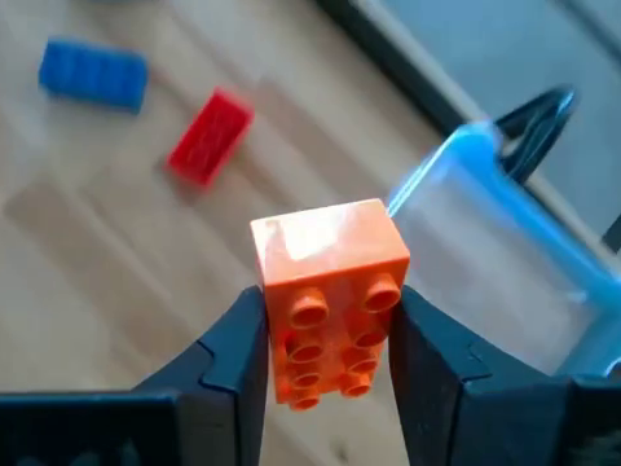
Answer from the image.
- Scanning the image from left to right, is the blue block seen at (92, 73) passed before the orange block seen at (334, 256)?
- yes
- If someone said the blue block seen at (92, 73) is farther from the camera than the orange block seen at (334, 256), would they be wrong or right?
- right
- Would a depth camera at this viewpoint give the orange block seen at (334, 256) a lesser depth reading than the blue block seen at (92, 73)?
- yes
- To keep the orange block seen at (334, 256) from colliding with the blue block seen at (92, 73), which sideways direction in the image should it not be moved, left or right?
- left
